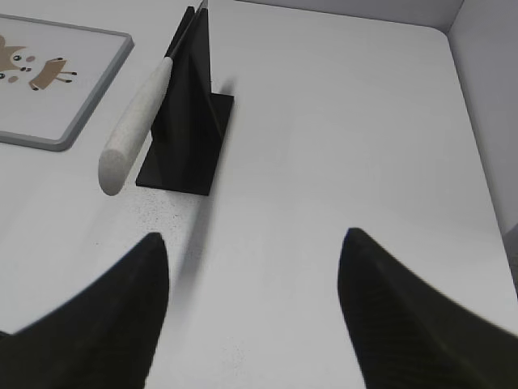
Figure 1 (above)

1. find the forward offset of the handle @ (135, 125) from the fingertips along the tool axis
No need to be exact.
17 cm
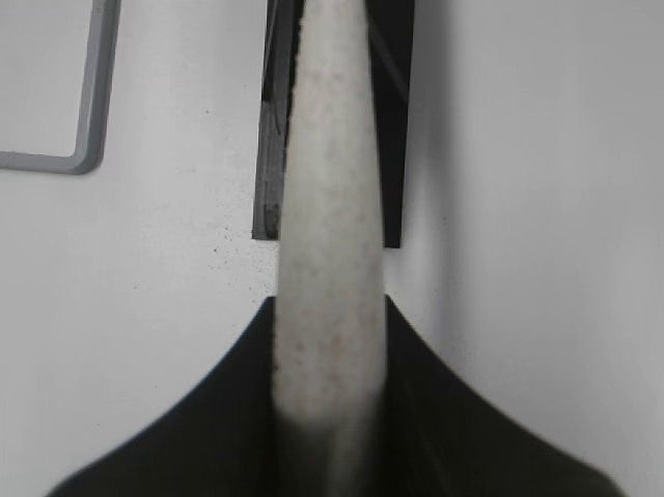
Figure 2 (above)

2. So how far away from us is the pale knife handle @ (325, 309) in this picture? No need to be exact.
8 cm
